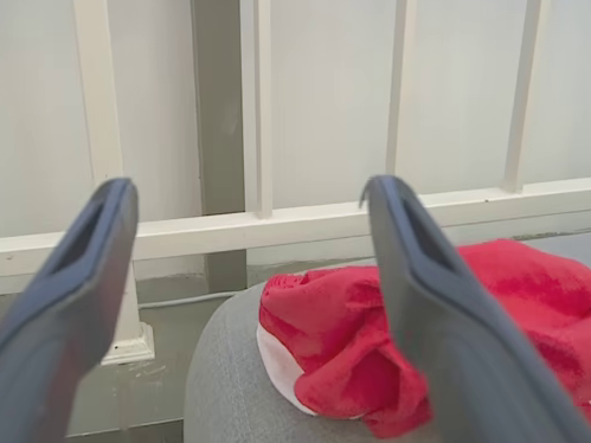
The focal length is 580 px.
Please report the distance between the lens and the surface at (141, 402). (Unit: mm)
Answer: about 750 millimeters
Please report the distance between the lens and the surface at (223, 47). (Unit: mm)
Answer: about 878 millimeters
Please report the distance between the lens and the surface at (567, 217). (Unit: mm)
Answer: about 950 millimeters
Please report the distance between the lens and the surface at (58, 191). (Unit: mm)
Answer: about 962 millimeters
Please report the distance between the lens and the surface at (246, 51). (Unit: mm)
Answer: about 904 millimeters
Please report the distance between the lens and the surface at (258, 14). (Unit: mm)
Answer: about 692 millimeters
